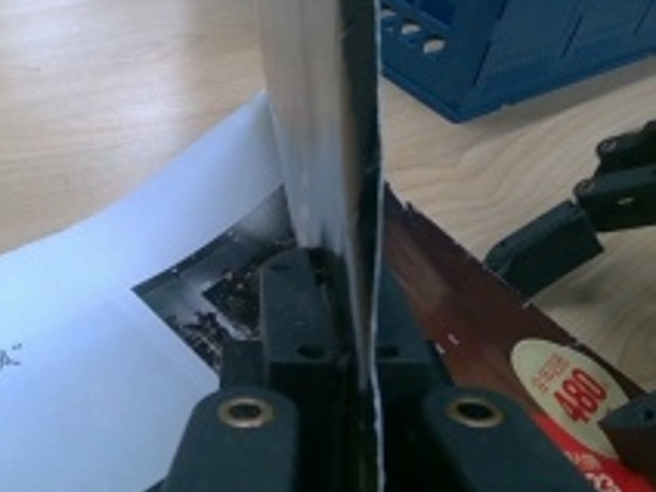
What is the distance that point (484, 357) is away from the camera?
0.224 m

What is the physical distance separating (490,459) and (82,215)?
0.729ft

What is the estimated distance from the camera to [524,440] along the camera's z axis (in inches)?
2.72

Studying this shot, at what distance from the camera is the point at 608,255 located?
1.004 feet

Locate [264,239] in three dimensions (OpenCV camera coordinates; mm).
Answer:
(-25, -2, 264)

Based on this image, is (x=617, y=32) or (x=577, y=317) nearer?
(x=577, y=317)

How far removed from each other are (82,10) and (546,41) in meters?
0.259

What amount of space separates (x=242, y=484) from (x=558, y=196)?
30.3 cm

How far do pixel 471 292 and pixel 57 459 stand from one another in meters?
0.150

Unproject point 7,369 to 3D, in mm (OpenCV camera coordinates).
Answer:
(-100, 38, 198)

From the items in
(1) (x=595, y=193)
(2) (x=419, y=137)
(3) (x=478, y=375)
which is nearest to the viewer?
(3) (x=478, y=375)

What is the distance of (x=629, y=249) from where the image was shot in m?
0.314

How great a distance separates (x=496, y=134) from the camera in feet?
1.211

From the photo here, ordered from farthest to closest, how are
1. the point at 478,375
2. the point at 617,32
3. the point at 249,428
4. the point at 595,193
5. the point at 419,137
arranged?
1. the point at 617,32
2. the point at 419,137
3. the point at 595,193
4. the point at 478,375
5. the point at 249,428

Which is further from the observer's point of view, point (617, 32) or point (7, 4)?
point (617, 32)

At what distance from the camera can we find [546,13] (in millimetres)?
355

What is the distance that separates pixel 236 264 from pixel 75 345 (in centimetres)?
6.8

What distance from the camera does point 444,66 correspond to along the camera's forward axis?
35.8 cm

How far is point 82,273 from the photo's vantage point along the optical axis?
233mm

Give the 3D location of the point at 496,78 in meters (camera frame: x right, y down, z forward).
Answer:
(0.087, -0.087, 0.365)

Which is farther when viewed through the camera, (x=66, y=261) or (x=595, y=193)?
(x=595, y=193)

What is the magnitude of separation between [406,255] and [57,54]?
0.708 feet

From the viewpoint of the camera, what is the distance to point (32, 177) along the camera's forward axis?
0.264 meters
